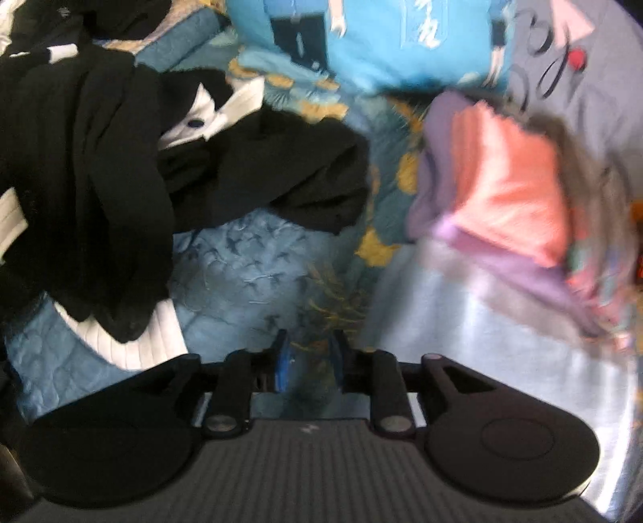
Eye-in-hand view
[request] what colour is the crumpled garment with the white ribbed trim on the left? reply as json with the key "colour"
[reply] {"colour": "black"}
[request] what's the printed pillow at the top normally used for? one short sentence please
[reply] it's for resting your head on.
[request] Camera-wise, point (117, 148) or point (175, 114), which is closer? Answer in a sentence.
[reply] Between point (175, 114) and point (117, 148), the nearer to the camera turns out to be point (117, 148).
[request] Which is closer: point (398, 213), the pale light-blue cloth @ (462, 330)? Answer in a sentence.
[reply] Out of point (398, 213) and the pale light-blue cloth @ (462, 330), closest to the camera is the pale light-blue cloth @ (462, 330).
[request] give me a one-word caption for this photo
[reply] laundry
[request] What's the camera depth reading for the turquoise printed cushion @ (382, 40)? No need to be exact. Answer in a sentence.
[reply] Measured from the camera, the turquoise printed cushion @ (382, 40) is 24 cm away.
